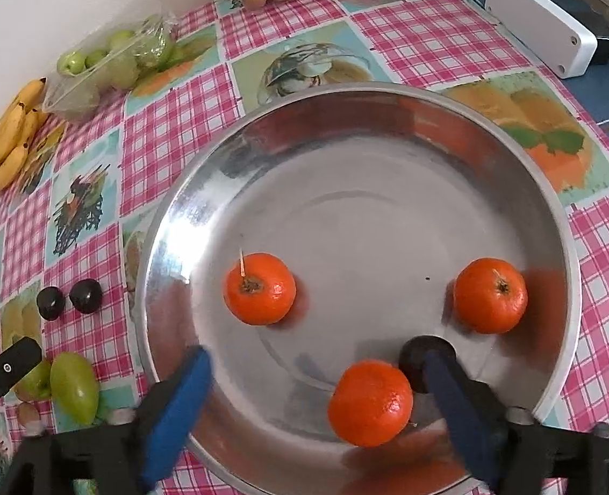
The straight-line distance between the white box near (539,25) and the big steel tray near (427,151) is seventeen centimetres.
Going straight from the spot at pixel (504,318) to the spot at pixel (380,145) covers twelve centimetres.
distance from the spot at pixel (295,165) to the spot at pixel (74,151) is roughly twenty-eight centimetres
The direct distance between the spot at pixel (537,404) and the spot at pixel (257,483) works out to thirteen centimetres.
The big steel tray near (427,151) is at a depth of eighteen centimetres.
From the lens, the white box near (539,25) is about seventeen centimetres away.
